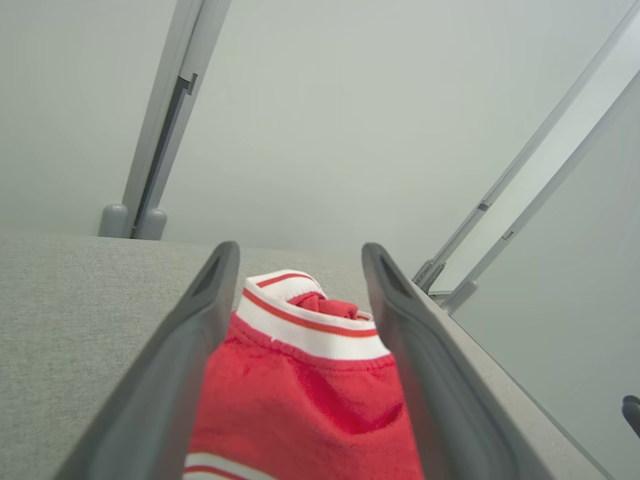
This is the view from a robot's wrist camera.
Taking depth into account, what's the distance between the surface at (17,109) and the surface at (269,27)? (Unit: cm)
Going straight from the surface at (17,109) to the surface at (269,27) covers 38.6 cm.
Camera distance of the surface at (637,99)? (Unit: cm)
The distance between the lens and the surface at (637,99) is 78.5 cm.
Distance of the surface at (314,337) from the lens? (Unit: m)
The camera sees the surface at (314,337) at a depth of 0.150 m.
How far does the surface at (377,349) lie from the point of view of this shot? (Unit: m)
In this image, the depth of the surface at (377,349) is roughly 0.154 m.
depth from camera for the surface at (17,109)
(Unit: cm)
Relative to the camera, the surface at (17,109) sits at a depth of 41.8 cm.
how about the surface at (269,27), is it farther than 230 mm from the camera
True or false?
True
